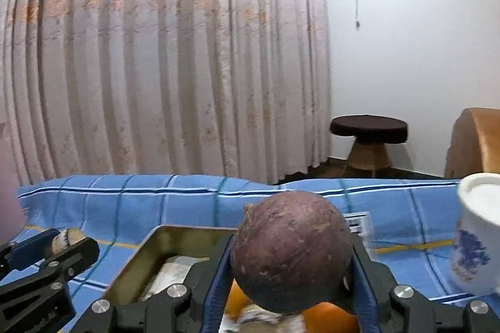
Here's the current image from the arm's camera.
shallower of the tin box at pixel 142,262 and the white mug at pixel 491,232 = The white mug
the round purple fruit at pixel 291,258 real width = 4 centimeters
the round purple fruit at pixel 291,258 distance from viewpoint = 8 centimeters
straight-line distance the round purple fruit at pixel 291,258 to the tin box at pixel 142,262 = 21 centimeters
